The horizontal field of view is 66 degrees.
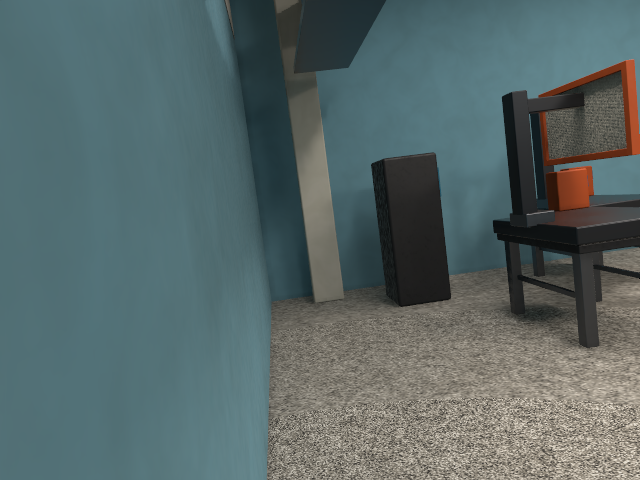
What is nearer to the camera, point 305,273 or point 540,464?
point 540,464

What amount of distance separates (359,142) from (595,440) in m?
4.43

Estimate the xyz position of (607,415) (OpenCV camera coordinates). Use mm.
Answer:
(1385, 845, 2359)

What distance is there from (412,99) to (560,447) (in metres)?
4.69

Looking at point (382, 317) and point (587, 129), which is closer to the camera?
point (587, 129)

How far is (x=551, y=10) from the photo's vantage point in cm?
609.0

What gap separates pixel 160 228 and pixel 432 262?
14.110ft

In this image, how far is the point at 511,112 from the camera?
353.3 cm

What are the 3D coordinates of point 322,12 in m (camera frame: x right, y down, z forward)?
(0.018, -1.674, 3.602)

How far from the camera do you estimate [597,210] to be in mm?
3896

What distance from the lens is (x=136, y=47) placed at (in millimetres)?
866

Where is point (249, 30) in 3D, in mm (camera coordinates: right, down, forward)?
(-831, -2471, 5775)

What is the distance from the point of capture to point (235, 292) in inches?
77.25

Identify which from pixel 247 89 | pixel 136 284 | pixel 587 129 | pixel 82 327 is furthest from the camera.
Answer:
pixel 247 89

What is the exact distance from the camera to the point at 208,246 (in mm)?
1401

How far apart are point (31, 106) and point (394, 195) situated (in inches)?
177.45

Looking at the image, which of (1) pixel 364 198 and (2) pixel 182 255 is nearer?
(2) pixel 182 255

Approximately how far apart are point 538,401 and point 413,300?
7.747ft

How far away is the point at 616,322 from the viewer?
12.006 feet

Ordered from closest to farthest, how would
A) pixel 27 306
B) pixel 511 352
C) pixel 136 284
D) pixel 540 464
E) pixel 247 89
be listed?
pixel 27 306 < pixel 136 284 < pixel 540 464 < pixel 511 352 < pixel 247 89

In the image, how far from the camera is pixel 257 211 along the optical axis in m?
5.51

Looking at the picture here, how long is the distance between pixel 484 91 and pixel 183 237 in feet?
19.21

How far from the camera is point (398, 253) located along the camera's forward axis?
15.994 ft
